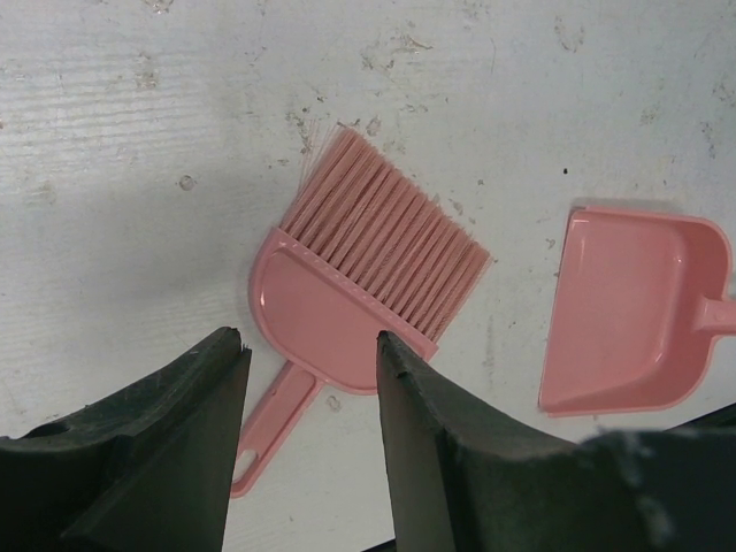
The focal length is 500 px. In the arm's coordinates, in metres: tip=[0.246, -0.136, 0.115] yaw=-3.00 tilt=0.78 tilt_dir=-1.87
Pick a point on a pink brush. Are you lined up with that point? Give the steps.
Pink brush: pixel (358, 276)
Going straight down, the gripper lands at: (231, 277)
Gap right in the image ≈ 0.069 m
Gap up in the image ≈ -0.004 m
Image right, in the arm's axes = (cos(yaw), sin(yaw)) = (cos(-3.00), sin(-3.00)) = (-0.990, -0.141)
Image up, in the arm's axes = (-sin(yaw), cos(yaw)) = (0.141, -0.990)
Move = gap right × image right + gap up × image up = 0.069 × (-0.990, -0.141) + (-0.004) × (0.141, -0.990) = (-0.069, -0.006) m
Target = tip + move = (0.246, -0.136) + (-0.069, -0.006) = (0.177, -0.142) m
Distance to move = √((-0.069)² + (-0.006)²) = 0.069 m
Lined up (within 0.02 m)? 0.069 ≥ 0.02, so no
